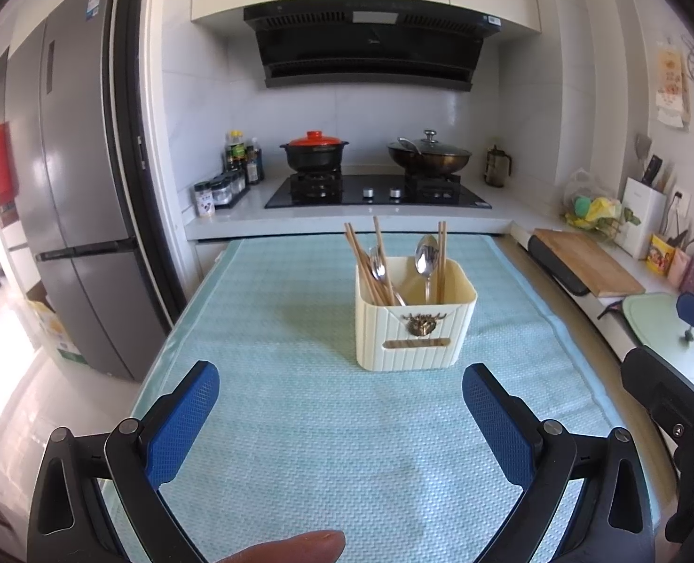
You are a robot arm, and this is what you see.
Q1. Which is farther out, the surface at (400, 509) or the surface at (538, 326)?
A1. The surface at (538, 326)

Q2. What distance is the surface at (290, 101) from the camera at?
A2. 42.4 inches

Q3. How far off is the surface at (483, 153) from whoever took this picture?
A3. 46.7 inches

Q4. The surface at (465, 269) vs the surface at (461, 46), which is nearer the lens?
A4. The surface at (465, 269)

